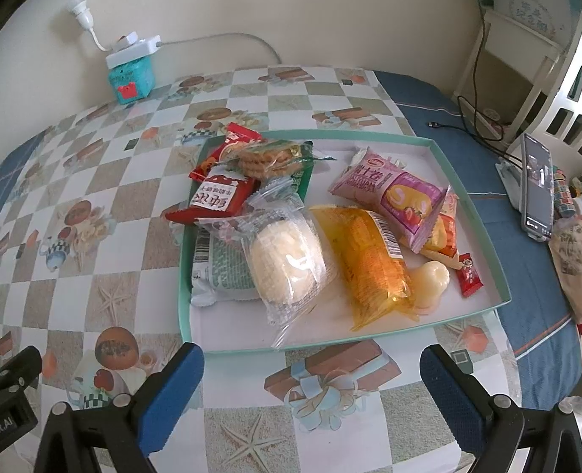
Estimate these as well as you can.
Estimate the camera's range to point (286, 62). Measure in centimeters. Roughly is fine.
About 48 centimeters.

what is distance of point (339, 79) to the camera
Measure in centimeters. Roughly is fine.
About 44 centimeters.

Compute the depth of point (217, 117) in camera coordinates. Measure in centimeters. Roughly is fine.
About 35 centimeters.

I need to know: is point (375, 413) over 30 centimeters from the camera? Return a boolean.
False

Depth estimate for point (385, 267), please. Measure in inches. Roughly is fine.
About 7 inches.

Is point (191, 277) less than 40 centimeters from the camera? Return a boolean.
True

